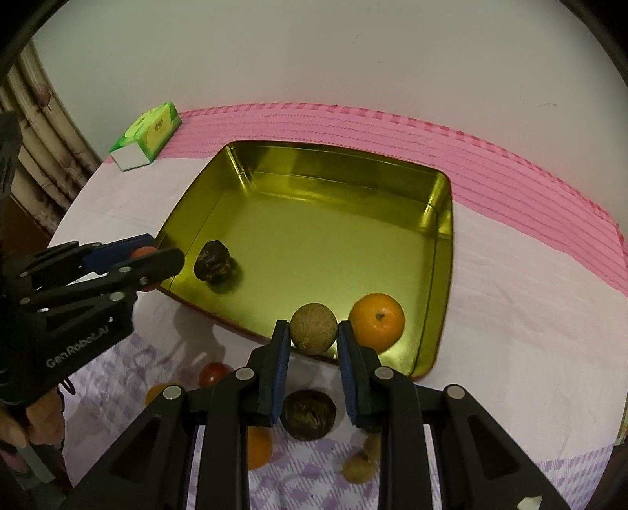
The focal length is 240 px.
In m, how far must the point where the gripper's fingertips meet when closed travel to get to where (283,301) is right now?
0.073

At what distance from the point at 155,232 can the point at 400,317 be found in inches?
11.18

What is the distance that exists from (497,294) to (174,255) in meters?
0.262

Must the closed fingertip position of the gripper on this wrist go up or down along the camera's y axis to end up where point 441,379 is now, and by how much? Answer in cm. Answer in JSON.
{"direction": "down", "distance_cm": 5.0}

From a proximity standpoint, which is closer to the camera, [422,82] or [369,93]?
[422,82]

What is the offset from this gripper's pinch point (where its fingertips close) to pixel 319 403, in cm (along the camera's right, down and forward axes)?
(0.3, 5.3, 1.2)

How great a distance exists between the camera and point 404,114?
0.967 ft

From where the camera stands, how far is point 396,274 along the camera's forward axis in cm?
19.7

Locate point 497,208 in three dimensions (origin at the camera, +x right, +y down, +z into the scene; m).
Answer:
(0.216, -0.068, 0.216)

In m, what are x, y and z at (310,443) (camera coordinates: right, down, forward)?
(-0.001, 0.130, 0.144)

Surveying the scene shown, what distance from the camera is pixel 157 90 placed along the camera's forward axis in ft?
1.198

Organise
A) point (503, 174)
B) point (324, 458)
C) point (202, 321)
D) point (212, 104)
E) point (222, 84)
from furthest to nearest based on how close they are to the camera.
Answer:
point (212, 104), point (222, 84), point (503, 174), point (202, 321), point (324, 458)

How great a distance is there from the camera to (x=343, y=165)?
0.731ft

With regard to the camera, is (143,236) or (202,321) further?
(202,321)

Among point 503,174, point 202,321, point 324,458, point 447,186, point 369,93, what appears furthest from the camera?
point 369,93

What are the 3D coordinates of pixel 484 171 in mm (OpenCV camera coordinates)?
(225, -125, 241)

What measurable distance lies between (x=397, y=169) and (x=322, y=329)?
0.167 meters

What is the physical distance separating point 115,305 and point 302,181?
22.5 centimetres

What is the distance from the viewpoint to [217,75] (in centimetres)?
32.1

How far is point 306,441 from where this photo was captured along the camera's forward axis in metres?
0.145

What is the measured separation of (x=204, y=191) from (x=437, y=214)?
0.777 ft

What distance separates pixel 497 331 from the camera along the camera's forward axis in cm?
16.1

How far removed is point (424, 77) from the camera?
0.762 feet

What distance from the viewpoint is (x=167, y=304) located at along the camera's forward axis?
0.678 feet

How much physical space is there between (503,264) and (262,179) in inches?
11.00

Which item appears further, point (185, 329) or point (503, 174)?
point (503, 174)

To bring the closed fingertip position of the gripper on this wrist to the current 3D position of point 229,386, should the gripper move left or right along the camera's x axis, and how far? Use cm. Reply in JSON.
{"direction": "left", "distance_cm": 2.9}
